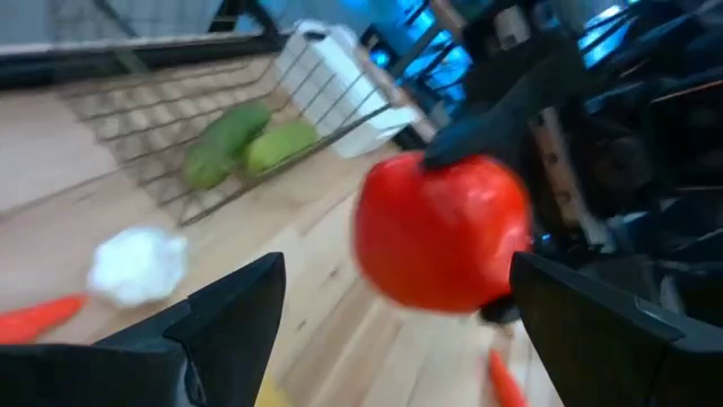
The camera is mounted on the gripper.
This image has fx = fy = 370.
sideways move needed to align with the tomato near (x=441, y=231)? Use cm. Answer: 1.9 centimeters right
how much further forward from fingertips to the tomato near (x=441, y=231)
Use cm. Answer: 3.1 centimeters
